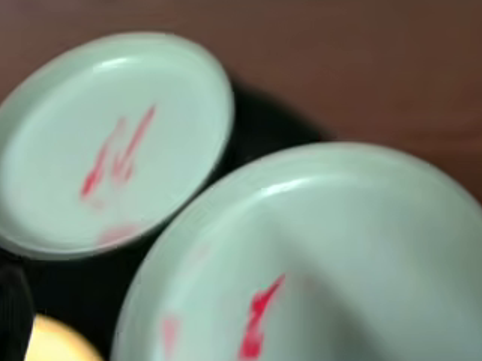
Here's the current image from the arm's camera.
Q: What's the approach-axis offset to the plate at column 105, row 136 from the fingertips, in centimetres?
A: 24.2 centimetres
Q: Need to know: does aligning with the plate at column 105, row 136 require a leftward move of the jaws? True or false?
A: true
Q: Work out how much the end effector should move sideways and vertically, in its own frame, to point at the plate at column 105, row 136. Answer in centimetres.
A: 11.1 centimetres left, 8.5 centimetres down
